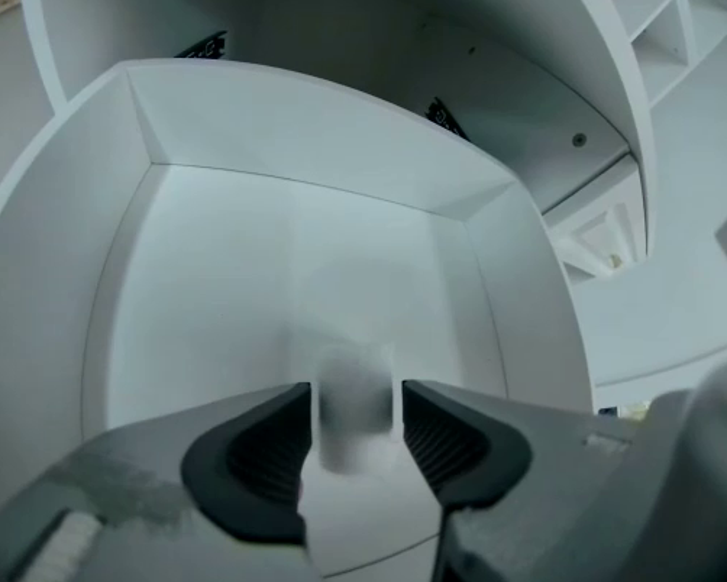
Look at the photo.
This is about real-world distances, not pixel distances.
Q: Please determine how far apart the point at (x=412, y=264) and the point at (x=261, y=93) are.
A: 16.3 centimetres.
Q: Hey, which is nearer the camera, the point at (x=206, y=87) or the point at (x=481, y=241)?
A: The point at (x=206, y=87).
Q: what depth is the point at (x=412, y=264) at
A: 18.1 centimetres.
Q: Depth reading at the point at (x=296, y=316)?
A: 12.8 centimetres.
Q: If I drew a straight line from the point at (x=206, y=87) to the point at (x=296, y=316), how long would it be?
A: 14.9 centimetres.
